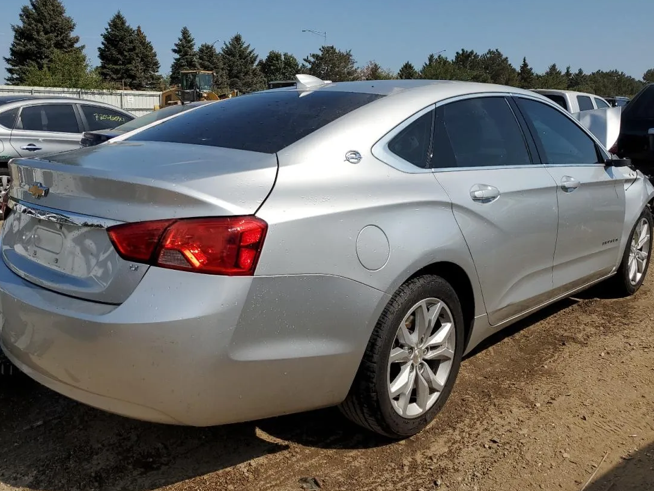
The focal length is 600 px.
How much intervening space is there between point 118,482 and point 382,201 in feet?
5.22

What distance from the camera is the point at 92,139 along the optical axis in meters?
7.37

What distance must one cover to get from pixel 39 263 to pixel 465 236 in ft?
6.12

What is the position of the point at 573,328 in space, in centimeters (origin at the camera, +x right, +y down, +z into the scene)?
(174, 58, 431)

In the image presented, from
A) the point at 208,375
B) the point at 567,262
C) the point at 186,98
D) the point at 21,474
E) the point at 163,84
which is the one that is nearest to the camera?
the point at 208,375

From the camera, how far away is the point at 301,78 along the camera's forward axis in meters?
3.77

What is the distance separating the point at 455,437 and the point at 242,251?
1.49 m

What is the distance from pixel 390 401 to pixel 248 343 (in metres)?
0.80

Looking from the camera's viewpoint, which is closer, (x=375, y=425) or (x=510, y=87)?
(x=375, y=425)

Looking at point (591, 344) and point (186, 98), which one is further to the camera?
point (186, 98)

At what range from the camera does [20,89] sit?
28.9m

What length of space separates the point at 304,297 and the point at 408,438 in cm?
107

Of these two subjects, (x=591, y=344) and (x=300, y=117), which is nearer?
(x=300, y=117)

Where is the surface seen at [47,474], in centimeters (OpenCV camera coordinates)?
(-118, 97, 250)

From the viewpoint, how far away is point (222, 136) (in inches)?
108

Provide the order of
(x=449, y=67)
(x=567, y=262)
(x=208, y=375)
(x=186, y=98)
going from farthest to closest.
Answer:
(x=449, y=67)
(x=186, y=98)
(x=567, y=262)
(x=208, y=375)

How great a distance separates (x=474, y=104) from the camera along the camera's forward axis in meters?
3.37

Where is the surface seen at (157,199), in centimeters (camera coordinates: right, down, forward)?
(-59, -16, 208)

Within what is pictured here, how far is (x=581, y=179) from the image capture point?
3910mm

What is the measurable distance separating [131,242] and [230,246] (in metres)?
0.35

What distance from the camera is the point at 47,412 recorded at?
9.83ft

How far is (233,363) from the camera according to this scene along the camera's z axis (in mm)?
2075

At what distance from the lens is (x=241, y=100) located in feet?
11.1
